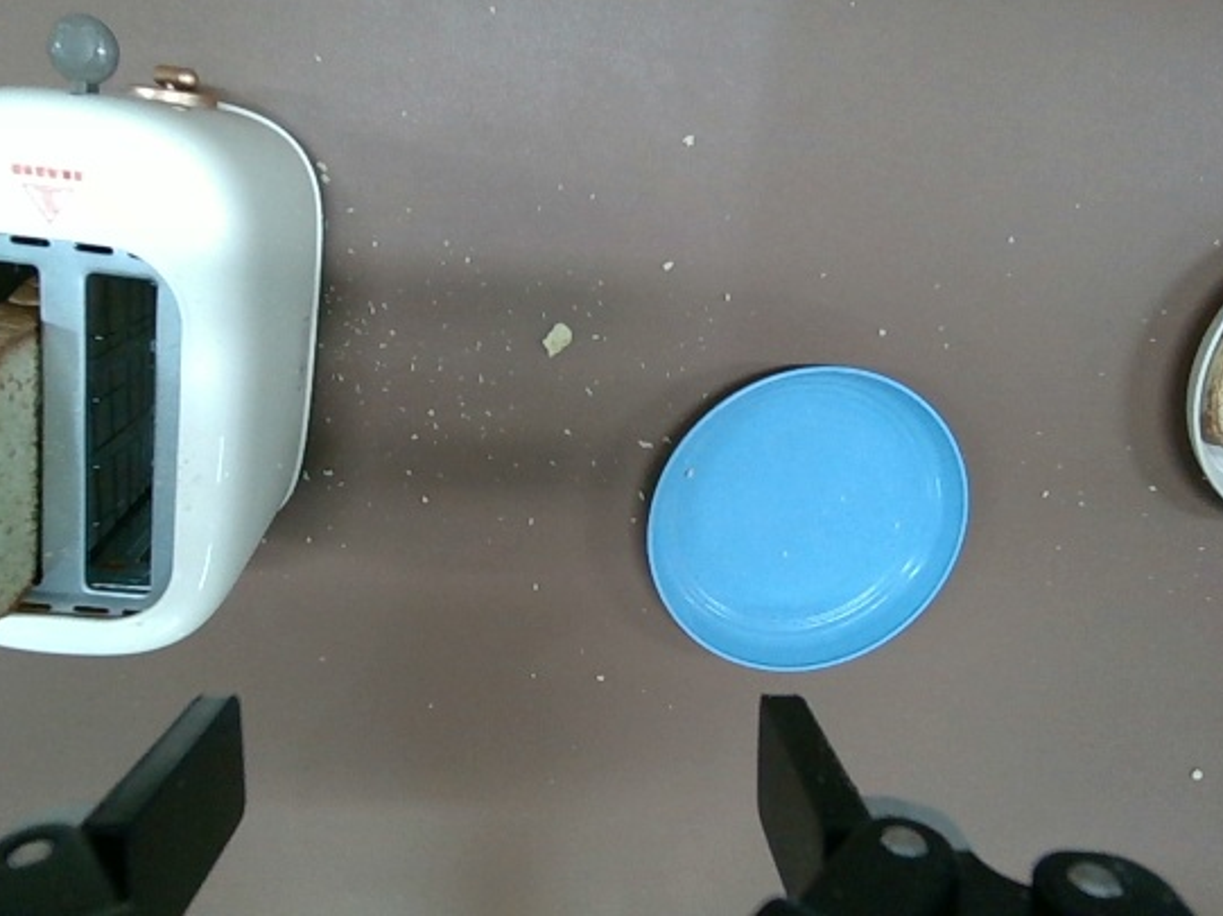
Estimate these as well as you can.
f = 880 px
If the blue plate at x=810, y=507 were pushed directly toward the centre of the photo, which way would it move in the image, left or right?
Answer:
Left.
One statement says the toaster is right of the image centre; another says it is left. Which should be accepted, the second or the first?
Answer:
The second.
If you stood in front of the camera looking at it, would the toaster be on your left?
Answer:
No.
